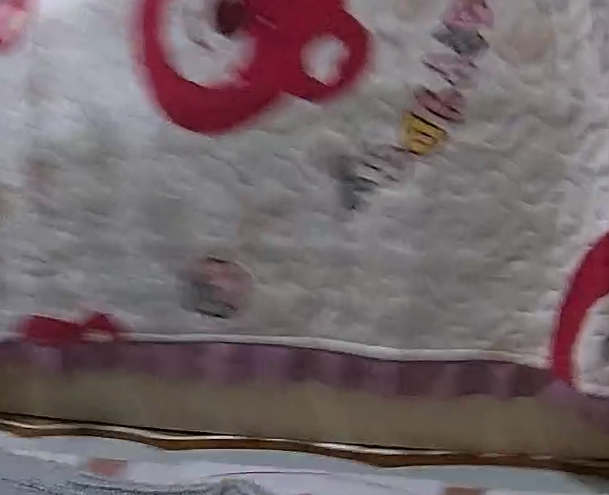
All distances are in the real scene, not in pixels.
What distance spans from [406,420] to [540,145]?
31.6cm

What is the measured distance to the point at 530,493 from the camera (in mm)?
559

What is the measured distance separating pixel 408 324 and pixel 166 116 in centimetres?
30.4

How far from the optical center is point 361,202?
1.831ft

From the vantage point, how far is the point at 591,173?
19.21 inches

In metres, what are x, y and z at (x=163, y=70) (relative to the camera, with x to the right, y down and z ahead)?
(-0.130, -0.175, 0.574)

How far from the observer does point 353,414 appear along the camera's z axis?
65.0 centimetres

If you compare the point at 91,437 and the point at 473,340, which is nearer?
the point at 473,340

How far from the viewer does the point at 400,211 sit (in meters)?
0.55

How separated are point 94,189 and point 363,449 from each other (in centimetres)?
40.6

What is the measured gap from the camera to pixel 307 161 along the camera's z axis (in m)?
0.56

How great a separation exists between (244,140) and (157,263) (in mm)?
167

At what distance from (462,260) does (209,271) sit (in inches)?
9.85

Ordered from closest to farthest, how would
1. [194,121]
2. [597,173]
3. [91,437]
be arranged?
[597,173], [194,121], [91,437]

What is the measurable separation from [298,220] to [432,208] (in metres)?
0.12

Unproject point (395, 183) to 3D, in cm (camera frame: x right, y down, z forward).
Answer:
(8.0, -5.8, 54.4)

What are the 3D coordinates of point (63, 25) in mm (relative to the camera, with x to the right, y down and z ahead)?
(-242, -248, 594)

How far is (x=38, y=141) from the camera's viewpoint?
24.71 inches

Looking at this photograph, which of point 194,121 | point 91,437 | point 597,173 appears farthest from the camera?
point 91,437

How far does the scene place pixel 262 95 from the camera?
0.55 m

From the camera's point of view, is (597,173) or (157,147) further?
(157,147)

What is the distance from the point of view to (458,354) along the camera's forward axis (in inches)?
22.84

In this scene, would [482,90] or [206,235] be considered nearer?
[482,90]
